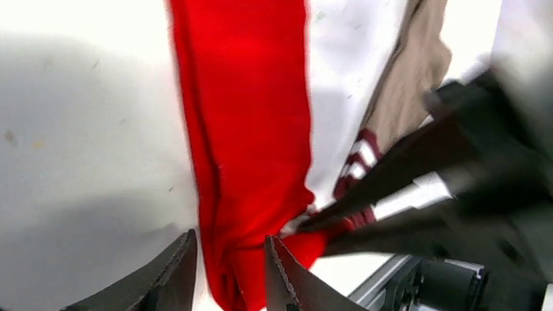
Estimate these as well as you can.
### If the tan sock at [420, 60] and the bright red fabric sock at [238, 12] were towed in a line straight toward the camera, would the bright red fabric sock at [238, 12] be in front?
A. yes B. no
A. yes

### To avoid crossing, the arm entering from the image's right edge should take which object, the bright red fabric sock at [238, 12] or the tan sock at [420, 60]?
A. the bright red fabric sock B. the tan sock
B. the tan sock

### If the robot grabbed the bright red fabric sock at [238, 12] when it meant to grab the tan sock at [420, 60], did it err to the left or right?
A. right B. left
B. left

